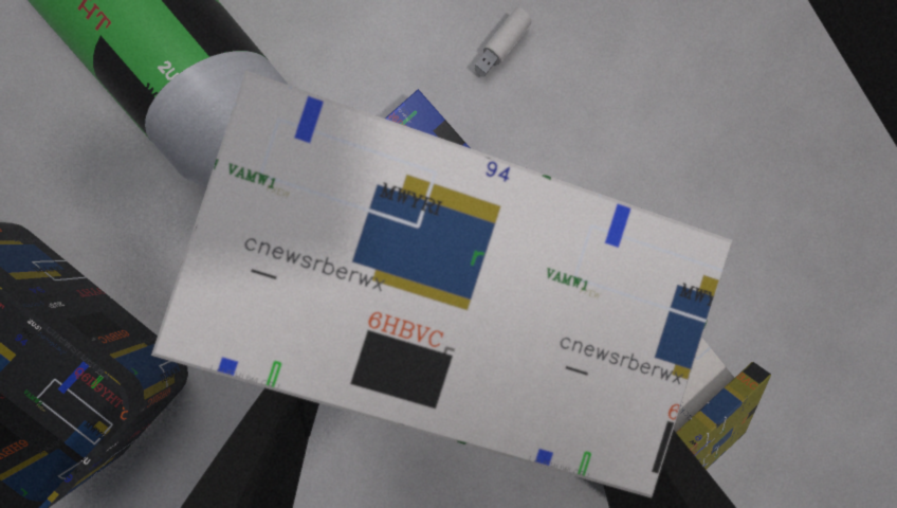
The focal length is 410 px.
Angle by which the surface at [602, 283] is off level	0 deg
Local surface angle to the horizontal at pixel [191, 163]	51 deg
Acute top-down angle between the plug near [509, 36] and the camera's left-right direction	52 deg
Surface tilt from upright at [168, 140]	49 deg
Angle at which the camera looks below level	85 deg
